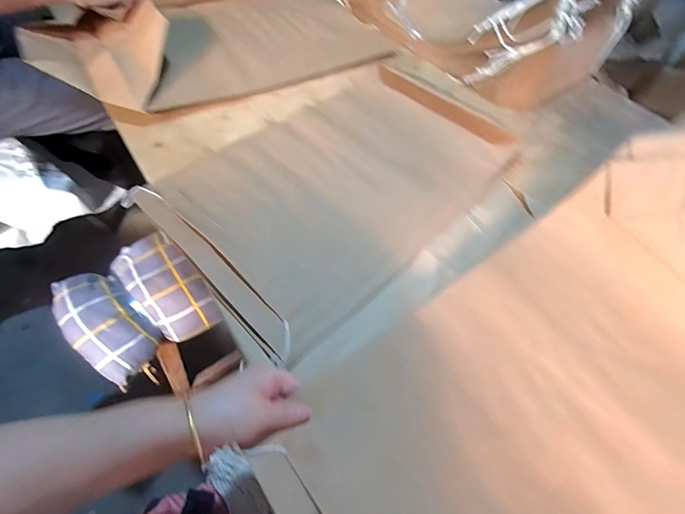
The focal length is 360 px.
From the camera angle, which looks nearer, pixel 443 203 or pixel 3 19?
pixel 443 203

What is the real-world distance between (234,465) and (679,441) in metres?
0.522

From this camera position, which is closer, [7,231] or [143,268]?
[143,268]

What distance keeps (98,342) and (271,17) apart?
31.25 inches

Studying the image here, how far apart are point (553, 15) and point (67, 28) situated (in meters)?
0.911

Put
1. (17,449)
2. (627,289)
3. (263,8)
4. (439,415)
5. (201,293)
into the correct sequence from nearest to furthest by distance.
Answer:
(17,449) < (439,415) < (627,289) < (201,293) < (263,8)

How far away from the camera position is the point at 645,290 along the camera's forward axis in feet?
1.445

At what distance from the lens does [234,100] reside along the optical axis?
705mm

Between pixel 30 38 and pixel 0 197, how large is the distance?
0.481 metres

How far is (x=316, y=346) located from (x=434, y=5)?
1.015 metres

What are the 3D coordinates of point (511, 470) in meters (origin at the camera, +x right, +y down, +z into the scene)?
(0.169, 0.213, 0.360)

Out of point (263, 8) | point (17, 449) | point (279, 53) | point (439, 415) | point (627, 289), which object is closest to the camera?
point (17, 449)

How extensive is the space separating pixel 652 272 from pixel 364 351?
0.369m

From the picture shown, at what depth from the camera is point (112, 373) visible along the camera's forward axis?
0.618 metres

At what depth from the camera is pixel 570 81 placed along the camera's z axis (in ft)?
2.860

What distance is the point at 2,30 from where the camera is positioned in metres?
0.785

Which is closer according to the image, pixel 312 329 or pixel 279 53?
pixel 312 329

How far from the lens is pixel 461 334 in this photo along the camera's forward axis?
0.414 metres

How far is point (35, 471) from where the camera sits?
0.889 ft

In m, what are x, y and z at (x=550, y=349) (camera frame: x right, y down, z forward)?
(0.244, 0.109, 0.421)

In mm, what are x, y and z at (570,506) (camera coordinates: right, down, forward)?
(221, 242, 349)

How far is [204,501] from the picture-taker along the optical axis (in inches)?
17.12

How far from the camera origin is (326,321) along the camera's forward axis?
0.459m
